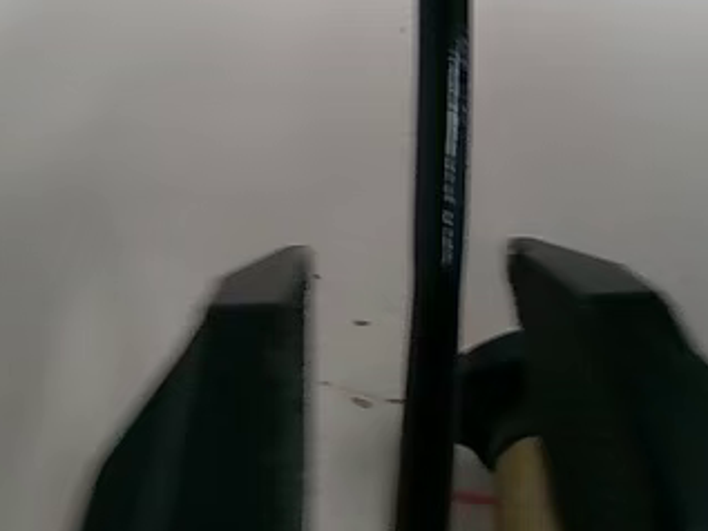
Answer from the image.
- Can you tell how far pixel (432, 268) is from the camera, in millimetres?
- approximately 104 millimeters
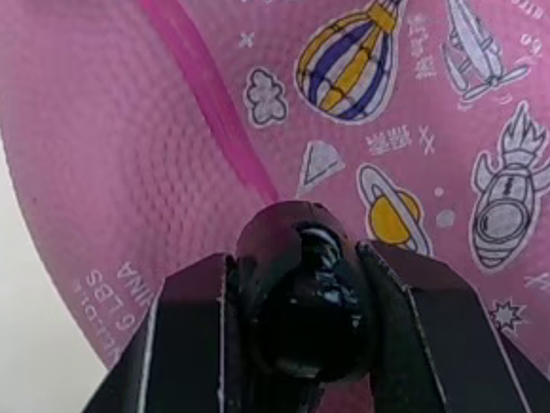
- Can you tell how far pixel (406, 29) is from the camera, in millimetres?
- approximately 123 millimeters
